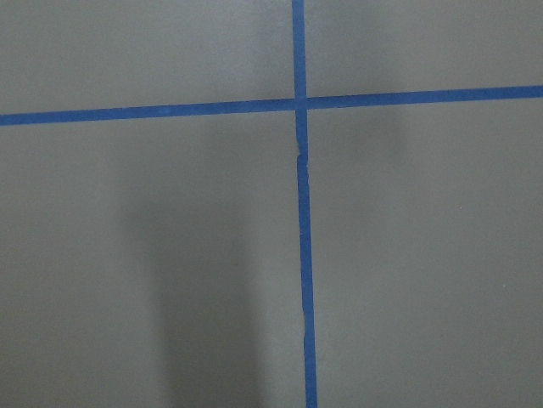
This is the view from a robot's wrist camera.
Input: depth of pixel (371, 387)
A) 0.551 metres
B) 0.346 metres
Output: B) 0.346 metres
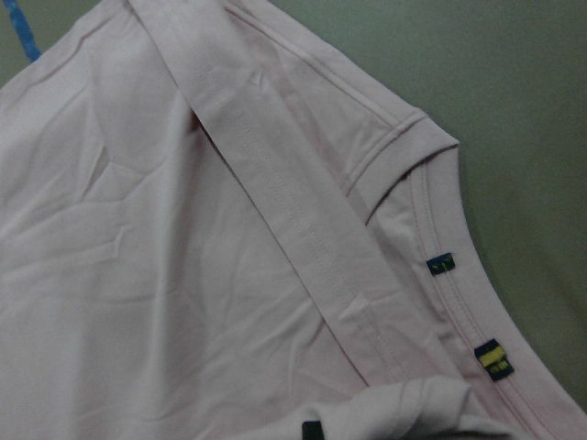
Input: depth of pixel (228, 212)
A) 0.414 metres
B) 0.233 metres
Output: B) 0.233 metres
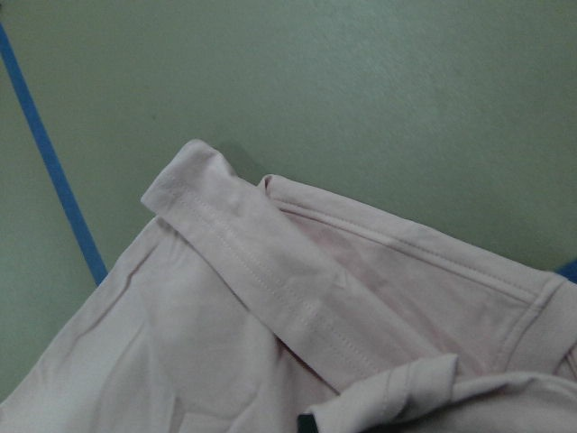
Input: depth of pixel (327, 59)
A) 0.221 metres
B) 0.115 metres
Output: A) 0.221 metres
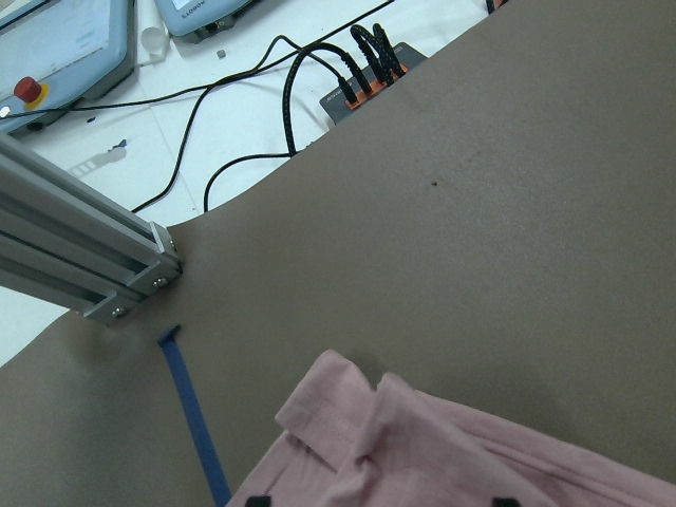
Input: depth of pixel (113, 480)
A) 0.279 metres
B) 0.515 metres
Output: A) 0.279 metres
